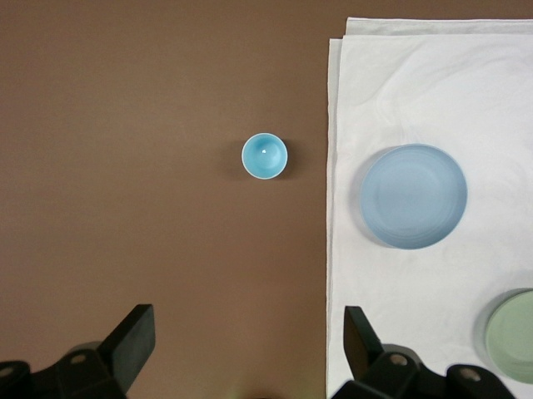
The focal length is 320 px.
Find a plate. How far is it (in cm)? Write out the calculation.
Pixel: (413, 189)
Edges: (375, 234), (451, 158)
Size in the image = sqrt((451 - 375)^2 + (234 - 158)^2) = 107 px
Physical size: about 20.0 cm
Distance from the camera = focal length * physical size / size in the image = 320 * 20.0 / 107 = 59.8 cm
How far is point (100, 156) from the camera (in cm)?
62.2
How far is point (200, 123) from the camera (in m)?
0.610
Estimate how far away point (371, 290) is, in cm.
63.6
